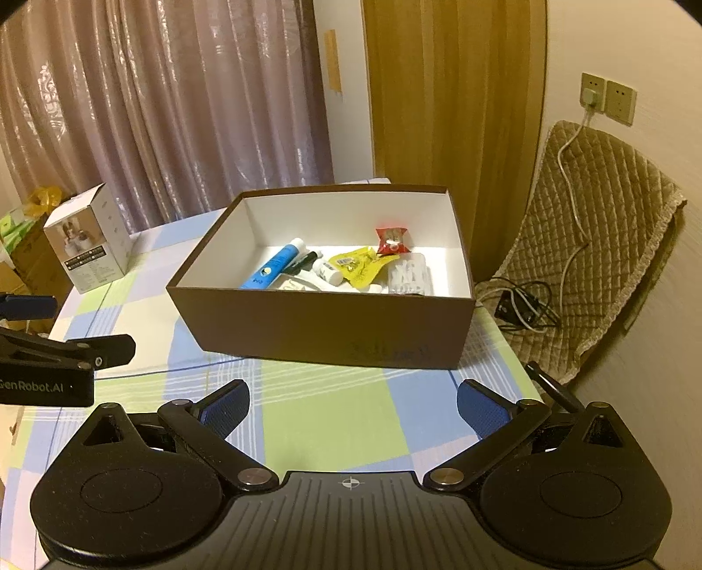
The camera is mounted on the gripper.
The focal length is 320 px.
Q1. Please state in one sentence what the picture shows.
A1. The picture shows a black robotic gripper facing an open box of assorted small items in an indoor room with a curtain and a covered chair.

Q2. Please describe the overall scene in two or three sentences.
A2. A black robotic gripper is positioned in front of a surface covered with a blue, green and white checked cloth, on which stands a large open brown box with a white interior holding several small items, including a blue tube and a yellow packet. A smaller white and grey box stands to the left, near a shiny pinkish curtain. To the right, a chair with a quilted brown cover holds a black adapter and cables, beneath a wall outlet.

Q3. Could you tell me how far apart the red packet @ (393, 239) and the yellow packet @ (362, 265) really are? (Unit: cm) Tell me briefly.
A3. Somewhere around 6.1 centimeters.

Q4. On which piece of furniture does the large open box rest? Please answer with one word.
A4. Table

